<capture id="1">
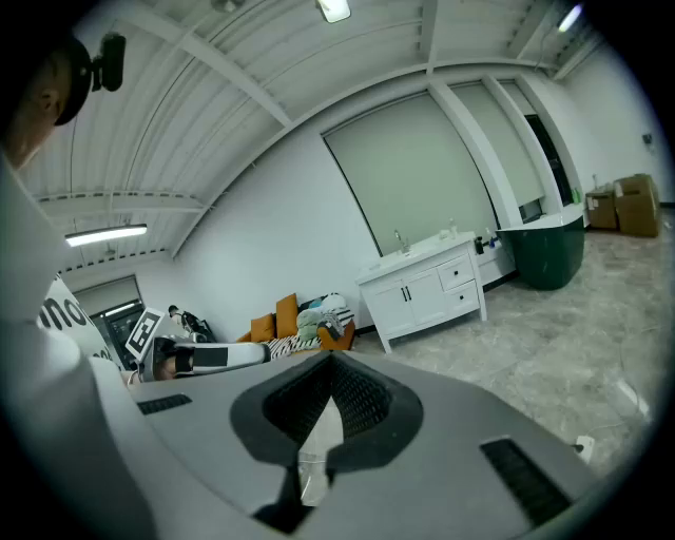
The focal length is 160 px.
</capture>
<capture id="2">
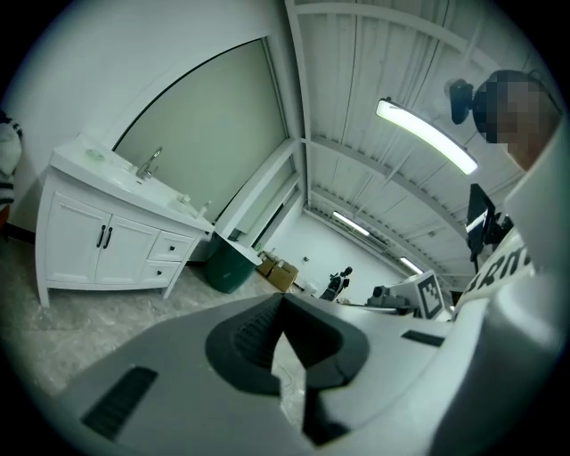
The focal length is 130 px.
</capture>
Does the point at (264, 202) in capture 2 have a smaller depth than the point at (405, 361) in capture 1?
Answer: Nope
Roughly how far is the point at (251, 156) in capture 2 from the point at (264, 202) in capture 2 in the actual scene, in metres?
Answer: ~1.12 m
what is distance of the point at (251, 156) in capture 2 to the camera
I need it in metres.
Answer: ~1.76 m
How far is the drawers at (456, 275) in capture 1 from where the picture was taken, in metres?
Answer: ~1.09 m
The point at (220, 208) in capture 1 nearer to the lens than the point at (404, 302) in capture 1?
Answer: Nope
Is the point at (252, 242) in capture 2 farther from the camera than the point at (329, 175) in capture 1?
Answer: Yep
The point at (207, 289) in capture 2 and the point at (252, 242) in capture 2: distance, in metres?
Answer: ~1.52 m
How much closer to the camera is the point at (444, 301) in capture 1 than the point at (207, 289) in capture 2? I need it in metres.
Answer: 0.27 m
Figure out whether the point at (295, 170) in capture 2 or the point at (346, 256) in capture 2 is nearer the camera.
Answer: The point at (295, 170) in capture 2
